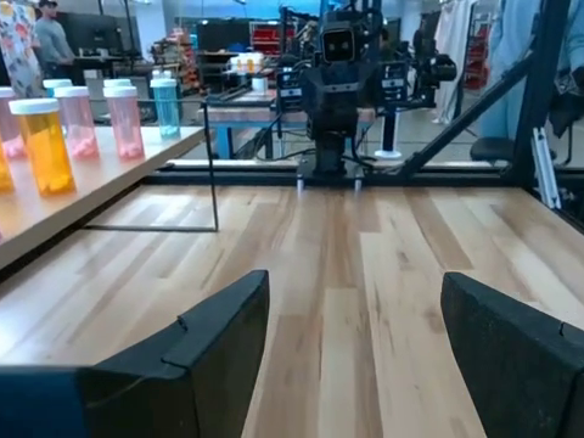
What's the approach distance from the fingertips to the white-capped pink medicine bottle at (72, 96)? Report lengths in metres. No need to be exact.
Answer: 0.26 metres
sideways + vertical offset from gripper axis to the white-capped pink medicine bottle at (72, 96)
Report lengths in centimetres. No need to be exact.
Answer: 24 centimetres to the left and 4 centimetres up
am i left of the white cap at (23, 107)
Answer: nope
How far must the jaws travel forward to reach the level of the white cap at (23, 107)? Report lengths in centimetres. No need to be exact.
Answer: 16 centimetres
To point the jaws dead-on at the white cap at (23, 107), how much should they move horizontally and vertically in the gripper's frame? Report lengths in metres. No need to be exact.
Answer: 0.20 metres to the left and 0.04 metres up
